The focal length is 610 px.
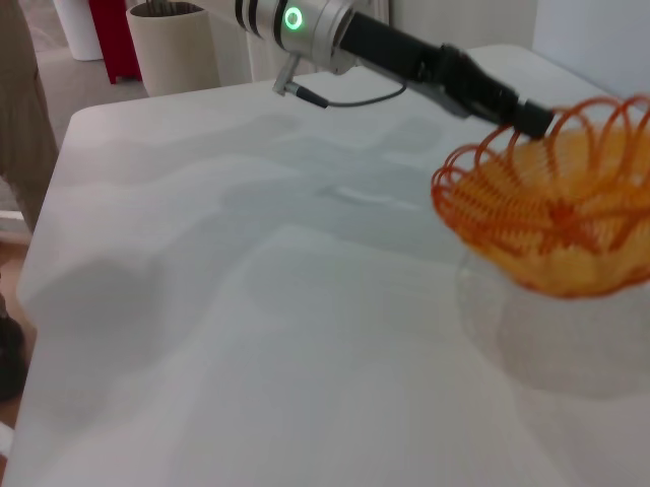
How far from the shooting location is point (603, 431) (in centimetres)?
30.2

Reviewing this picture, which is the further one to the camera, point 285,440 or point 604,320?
point 604,320

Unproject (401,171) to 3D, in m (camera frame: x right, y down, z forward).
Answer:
(0.063, -0.065, 0.550)

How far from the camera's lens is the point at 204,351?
37.3cm

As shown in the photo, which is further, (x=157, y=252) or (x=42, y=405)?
(x=157, y=252)

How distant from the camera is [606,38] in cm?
65.0

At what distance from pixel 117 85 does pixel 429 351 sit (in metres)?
2.578

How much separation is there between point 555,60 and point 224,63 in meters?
1.012

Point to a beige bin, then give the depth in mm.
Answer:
(175, 43), 1948 mm

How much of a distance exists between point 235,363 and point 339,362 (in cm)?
6.2

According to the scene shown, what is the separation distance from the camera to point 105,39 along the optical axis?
2566 millimetres

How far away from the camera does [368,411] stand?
1.062ft

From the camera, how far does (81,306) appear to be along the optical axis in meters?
0.422

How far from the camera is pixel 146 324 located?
40.0cm

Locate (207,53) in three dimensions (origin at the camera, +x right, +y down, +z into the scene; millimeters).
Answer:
(-401, -622, 2006)

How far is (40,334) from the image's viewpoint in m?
0.402

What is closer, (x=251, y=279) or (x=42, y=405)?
(x=42, y=405)
